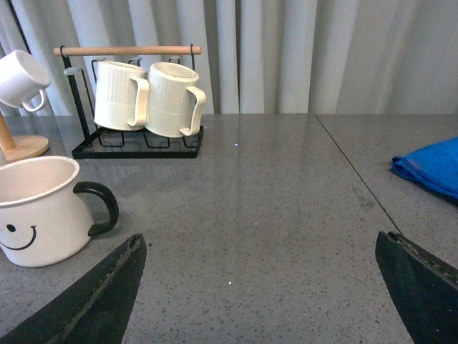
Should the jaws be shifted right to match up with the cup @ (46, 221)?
no

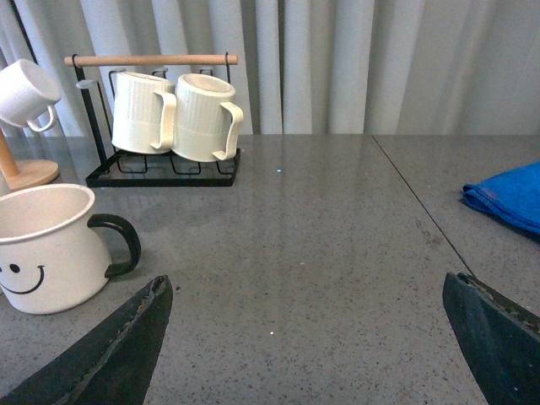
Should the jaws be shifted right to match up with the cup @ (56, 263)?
no

